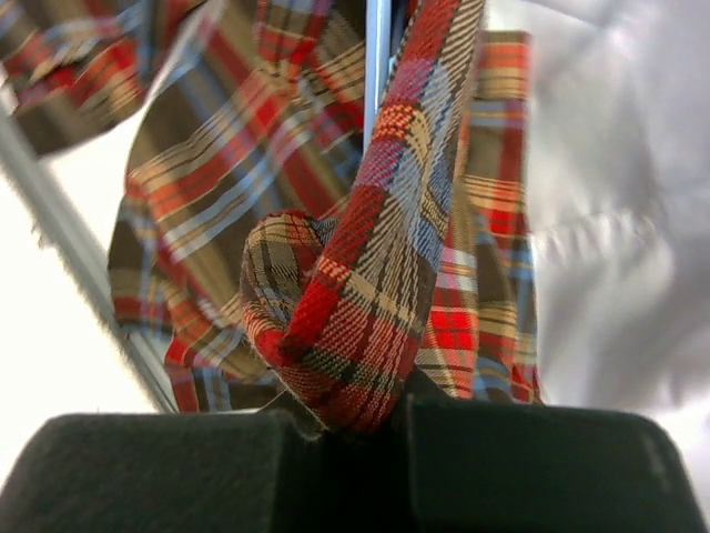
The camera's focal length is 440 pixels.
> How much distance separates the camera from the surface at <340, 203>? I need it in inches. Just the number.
12.0
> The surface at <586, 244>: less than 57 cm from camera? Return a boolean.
true
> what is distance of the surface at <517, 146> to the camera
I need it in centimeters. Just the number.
33.1
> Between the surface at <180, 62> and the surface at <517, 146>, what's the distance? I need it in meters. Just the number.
0.275
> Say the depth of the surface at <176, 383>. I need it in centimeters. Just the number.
35.5
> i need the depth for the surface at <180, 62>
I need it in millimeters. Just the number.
344
